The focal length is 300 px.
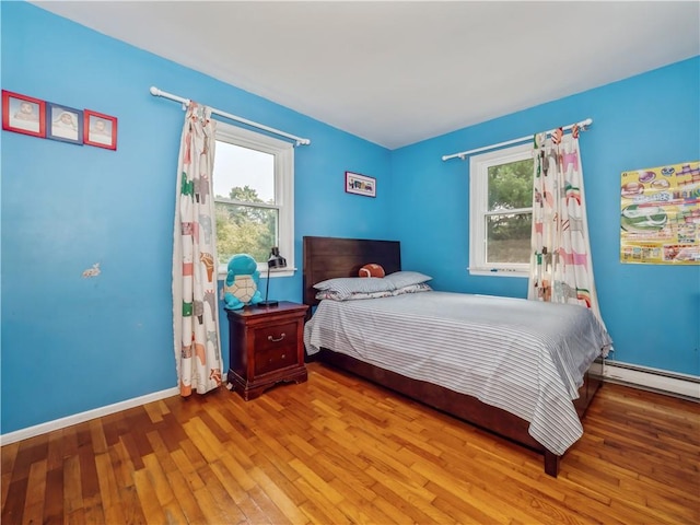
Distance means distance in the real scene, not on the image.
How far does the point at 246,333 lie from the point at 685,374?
3.20 meters

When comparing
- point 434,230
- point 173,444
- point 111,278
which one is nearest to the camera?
point 173,444

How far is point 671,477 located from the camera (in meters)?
1.39

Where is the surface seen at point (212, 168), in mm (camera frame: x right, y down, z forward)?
(-1036, -706, 2264)

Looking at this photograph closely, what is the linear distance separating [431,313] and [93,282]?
7.20 ft

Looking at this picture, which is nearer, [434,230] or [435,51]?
[435,51]

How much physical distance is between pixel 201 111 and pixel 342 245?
5.68ft

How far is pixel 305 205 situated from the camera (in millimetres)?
3045

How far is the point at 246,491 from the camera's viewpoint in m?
1.31

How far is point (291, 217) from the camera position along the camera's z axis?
9.50 feet

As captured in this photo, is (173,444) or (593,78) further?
(593,78)

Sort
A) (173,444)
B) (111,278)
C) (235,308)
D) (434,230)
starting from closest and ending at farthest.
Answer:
1. (173,444)
2. (111,278)
3. (235,308)
4. (434,230)

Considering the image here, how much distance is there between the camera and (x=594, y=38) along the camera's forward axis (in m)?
1.95

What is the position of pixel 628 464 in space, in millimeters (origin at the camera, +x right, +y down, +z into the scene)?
(1373, 995, 1479)

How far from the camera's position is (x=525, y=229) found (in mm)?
3000

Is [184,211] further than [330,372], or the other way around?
[330,372]

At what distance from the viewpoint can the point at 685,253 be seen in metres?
2.19

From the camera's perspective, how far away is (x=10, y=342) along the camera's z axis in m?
1.64

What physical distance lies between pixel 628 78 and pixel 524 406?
273cm

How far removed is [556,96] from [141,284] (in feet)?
12.2

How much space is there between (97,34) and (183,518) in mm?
2717

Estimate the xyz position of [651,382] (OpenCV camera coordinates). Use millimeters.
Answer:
(2285, 908, 2273)

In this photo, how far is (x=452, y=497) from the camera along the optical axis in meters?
1.28
